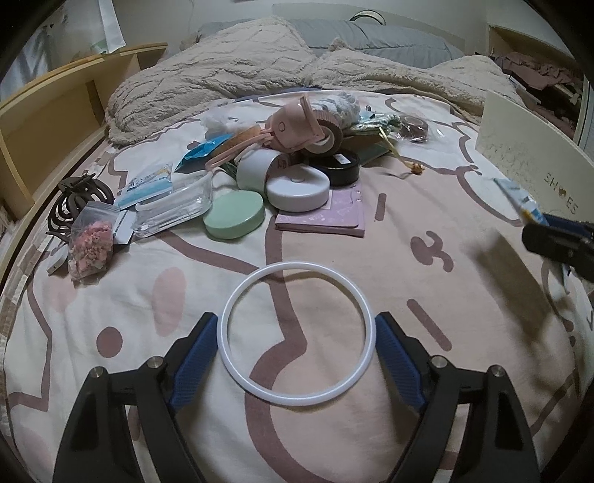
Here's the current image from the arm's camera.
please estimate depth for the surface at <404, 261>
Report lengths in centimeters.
13.9 centimeters.

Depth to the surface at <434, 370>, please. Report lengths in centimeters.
6.1 centimeters.

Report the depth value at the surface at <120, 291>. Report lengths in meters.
0.127 meters.

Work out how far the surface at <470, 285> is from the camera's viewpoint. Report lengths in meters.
0.121 meters.

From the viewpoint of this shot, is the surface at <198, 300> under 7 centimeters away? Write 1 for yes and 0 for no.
0

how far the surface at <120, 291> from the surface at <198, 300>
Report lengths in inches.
2.6 inches.

